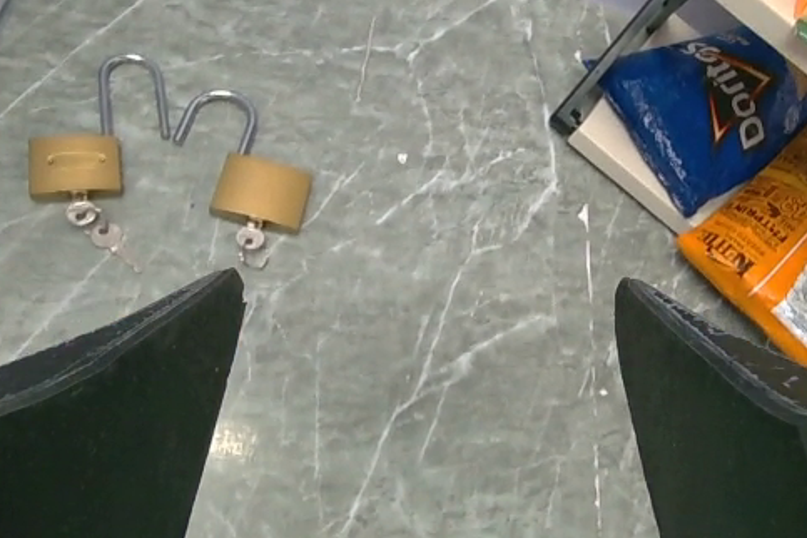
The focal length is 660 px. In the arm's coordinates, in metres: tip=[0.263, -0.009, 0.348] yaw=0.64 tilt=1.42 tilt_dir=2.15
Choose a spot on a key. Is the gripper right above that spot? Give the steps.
Key: pixel (106, 233)
Going straight down, the gripper lands at: (271, 483)
Error right in the image ≈ -0.139 m
Error up in the image ≈ 0.156 m
Image right, in the arm's axes = (cos(yaw), sin(yaw)) = (cos(0.64), sin(0.64)) = (0.802, 0.597)
Image up, in the arm's axes = (-sin(yaw), cos(yaw)) = (-0.597, 0.802)
Move = error right * image right + error up * image up = -0.139 * (0.802, 0.597) + 0.156 * (-0.597, 0.802) = (-0.205, 0.042) m
New position = tip + move = (0.263, -0.009) + (-0.205, 0.042) = (0.058, 0.033) m
Distance to move = sqrt((-0.205)^2 + 0.042^2) = 0.209 m
Lined up (within 0.02 m)? 0.209 >= 0.02, so no
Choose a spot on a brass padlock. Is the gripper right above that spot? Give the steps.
Brass padlock: pixel (261, 191)
Going straight down, the gripper lands at: (271, 483)
Error right in the image ≈ -0.040 m
Error up in the image ≈ 0.201 m
Image right, in the arm's axes = (cos(yaw), sin(yaw)) = (cos(0.64), sin(0.64)) = (0.802, 0.597)
Image up, in the arm's axes = (-sin(yaw), cos(yaw)) = (-0.597, 0.802)
Move = error right * image right + error up * image up = -0.040 * (0.802, 0.597) + 0.201 * (-0.597, 0.802) = (-0.152, 0.137) m
New position = tip + move = (0.263, -0.009) + (-0.152, 0.137) = (0.111, 0.128) m
Distance to move = sqrt((-0.152)^2 + 0.137^2) = 0.205 m
Lined up (within 0.02 m)? 0.205 >= 0.02, so no
